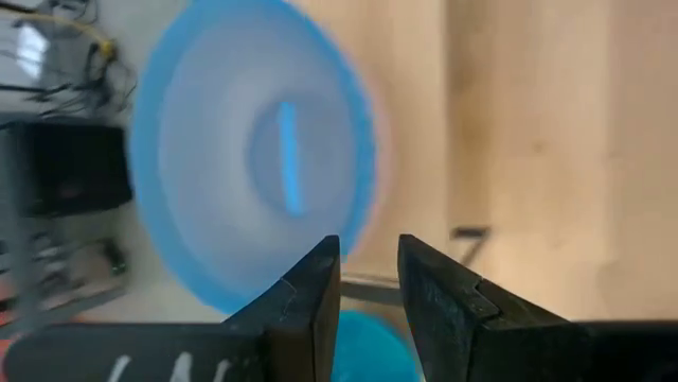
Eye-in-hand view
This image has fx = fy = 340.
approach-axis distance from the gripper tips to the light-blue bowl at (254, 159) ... 16.0cm
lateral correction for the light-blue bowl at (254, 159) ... left: 7.8cm
